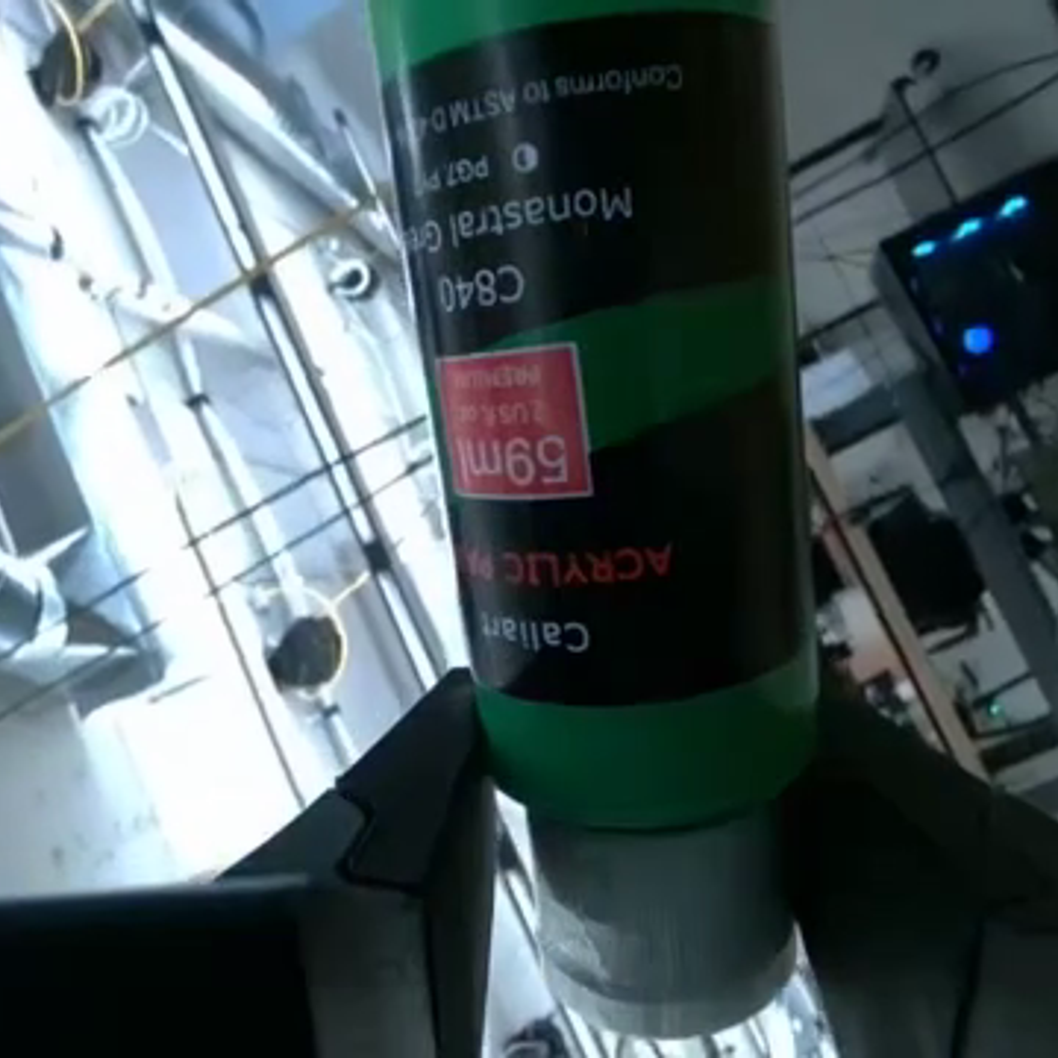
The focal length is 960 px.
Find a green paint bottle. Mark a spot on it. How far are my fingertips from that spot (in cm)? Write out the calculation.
Where the fingertips would meet: pixel (636, 704), depth ≈ 11.0 cm
Green paint bottle: pixel (583, 113), depth ≈ 6.8 cm
Ahead = object depth − fingertip depth = 6.8 − 11.0 = -4.2 cm
Right of the fingertips ≈ -0.8 cm
Down from the fingertips ≈ -5.0 cm
Straight-line distance = √(ahead² + right² + down²) = √((-4.2)² + (-0.8)² + (-5.0)²) = 6.6 cm
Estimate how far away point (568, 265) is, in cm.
7.0
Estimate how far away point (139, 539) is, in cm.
335.4
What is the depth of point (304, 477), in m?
3.92
